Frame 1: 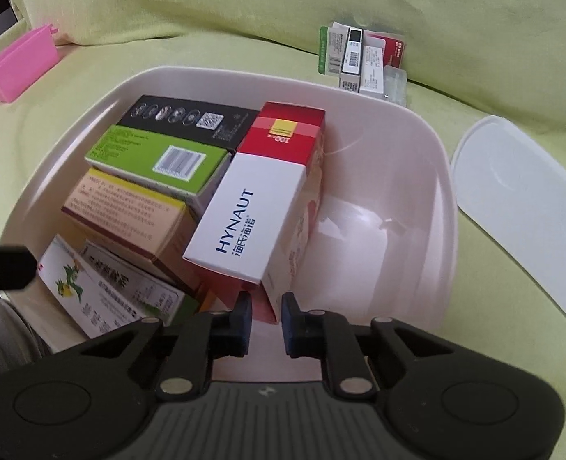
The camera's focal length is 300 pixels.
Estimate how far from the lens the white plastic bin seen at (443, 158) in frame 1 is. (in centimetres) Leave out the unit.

16.6

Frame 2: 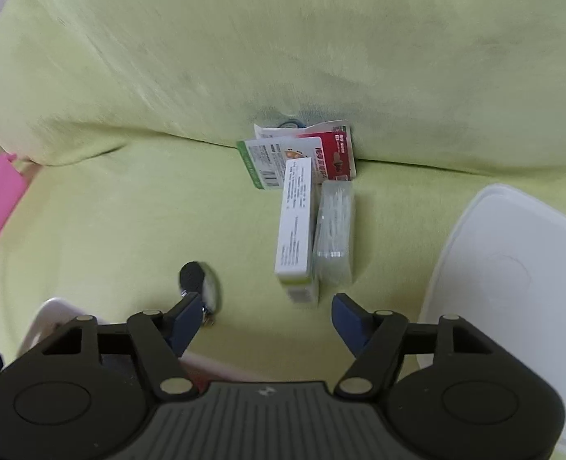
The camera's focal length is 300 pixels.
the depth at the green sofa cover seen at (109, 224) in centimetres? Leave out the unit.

43.9

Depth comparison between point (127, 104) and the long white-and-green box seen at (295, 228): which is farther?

point (127, 104)

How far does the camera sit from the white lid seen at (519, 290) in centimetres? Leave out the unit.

22.4

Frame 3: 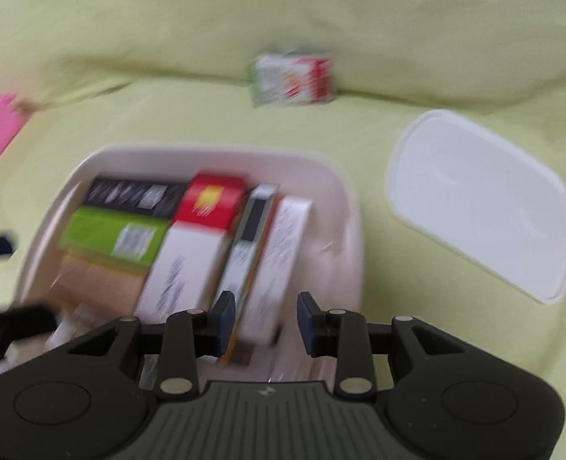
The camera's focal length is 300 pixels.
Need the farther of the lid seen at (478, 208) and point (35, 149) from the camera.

point (35, 149)

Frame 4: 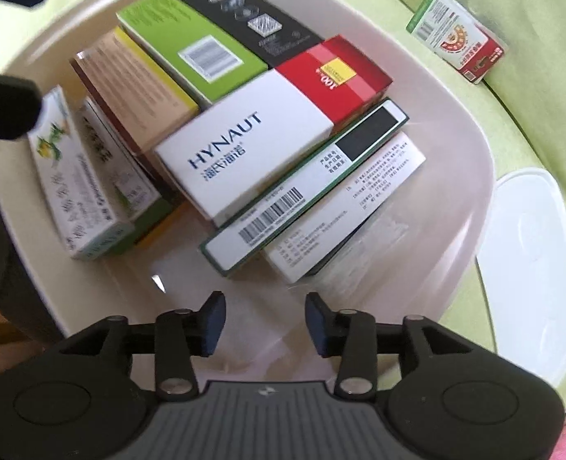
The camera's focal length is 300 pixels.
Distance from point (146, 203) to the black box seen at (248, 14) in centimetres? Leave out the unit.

16.3

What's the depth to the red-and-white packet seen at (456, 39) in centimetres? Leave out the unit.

32.2

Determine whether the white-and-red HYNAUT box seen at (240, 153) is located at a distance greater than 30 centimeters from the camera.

nope

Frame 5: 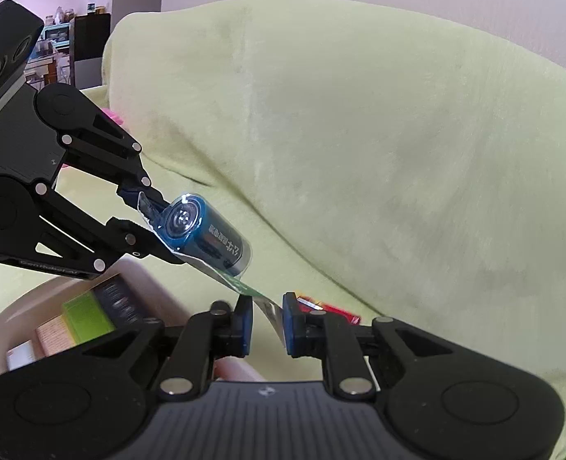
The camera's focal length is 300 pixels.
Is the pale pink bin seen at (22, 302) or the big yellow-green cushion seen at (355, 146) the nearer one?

pale pink bin

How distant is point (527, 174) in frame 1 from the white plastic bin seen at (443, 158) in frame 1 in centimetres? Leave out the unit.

26.5

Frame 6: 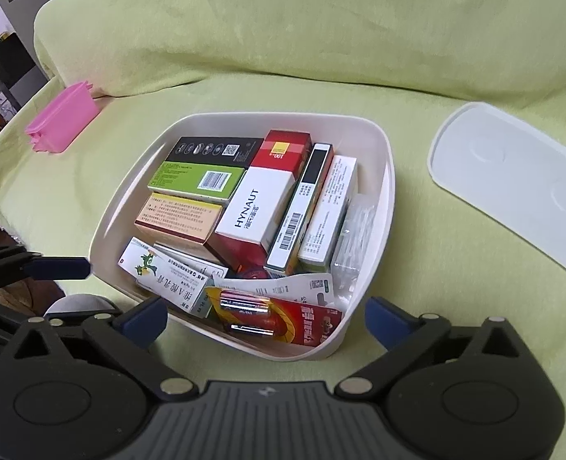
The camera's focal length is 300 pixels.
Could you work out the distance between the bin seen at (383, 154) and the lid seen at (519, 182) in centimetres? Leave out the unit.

23.1

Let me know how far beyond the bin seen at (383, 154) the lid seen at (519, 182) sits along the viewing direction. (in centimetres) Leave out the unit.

5.3

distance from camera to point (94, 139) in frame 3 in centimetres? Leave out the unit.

50.2

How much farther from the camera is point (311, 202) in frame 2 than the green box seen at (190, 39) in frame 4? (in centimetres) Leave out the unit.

7.3

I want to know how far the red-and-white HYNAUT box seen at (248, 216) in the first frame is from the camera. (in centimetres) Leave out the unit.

16.4

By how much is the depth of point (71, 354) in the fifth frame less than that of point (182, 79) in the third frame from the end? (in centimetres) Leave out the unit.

11.8

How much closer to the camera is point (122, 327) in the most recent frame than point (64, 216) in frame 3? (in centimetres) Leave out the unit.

16.8

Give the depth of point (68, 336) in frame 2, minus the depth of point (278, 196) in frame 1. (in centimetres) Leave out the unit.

-10.2

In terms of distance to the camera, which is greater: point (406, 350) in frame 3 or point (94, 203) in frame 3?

point (94, 203) in frame 3

